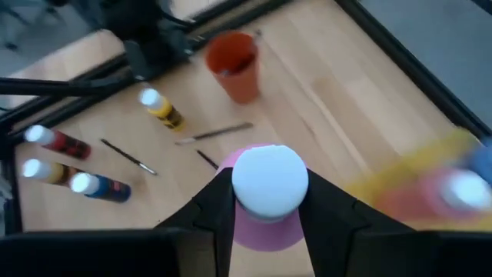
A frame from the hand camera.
- How wide is the white cap at (270,180) from the gripper's point of view?
- Approx. 0.03 meters.
- Distance of the yellow tray from the lens?
- Approx. 0.37 meters.
- I'd like the distance from the camera to the pink bottle at (450,195).
- Approx. 0.21 meters.
